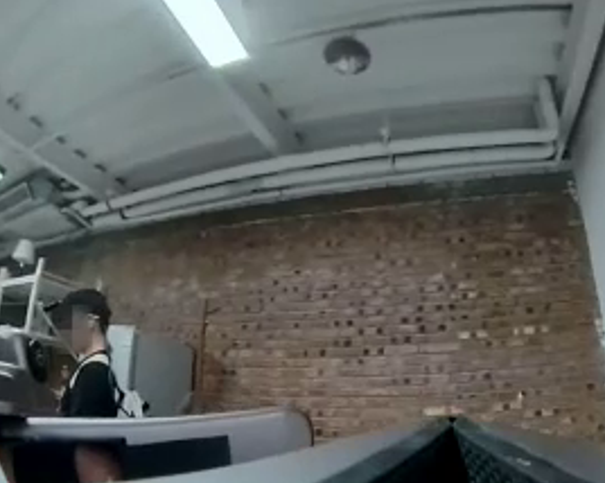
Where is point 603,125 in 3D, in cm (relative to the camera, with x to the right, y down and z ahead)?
(139.0, -61.1, 115.8)

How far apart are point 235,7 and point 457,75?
1.23 m

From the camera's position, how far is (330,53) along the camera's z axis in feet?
4.34

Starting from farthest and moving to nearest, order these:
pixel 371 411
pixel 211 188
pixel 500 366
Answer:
pixel 211 188 > pixel 371 411 > pixel 500 366

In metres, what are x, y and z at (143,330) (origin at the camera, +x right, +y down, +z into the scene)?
(-1.306, 0.684, 2.866)

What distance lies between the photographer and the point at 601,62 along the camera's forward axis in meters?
1.09

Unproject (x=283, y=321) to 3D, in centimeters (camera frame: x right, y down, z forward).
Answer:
(-13.5, 50.8, 226.9)

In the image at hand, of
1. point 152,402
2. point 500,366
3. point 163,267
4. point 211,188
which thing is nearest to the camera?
point 500,366

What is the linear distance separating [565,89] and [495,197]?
79.9 centimetres

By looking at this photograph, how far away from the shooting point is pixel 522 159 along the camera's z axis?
1.63 metres

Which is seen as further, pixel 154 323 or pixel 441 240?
pixel 154 323

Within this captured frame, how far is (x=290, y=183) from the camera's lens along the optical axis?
230.4 cm

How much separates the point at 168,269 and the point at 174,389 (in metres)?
1.00

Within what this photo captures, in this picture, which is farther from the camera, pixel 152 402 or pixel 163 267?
pixel 163 267

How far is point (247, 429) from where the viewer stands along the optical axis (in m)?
0.12

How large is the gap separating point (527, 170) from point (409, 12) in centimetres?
120.3

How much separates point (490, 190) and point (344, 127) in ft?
3.58

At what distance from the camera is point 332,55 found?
1.32 m

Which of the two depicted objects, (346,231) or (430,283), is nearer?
(430,283)

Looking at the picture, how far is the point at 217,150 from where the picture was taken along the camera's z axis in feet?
8.90

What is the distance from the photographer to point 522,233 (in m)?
1.72

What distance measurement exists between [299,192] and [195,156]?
0.95m

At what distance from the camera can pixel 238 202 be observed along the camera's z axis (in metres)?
2.63
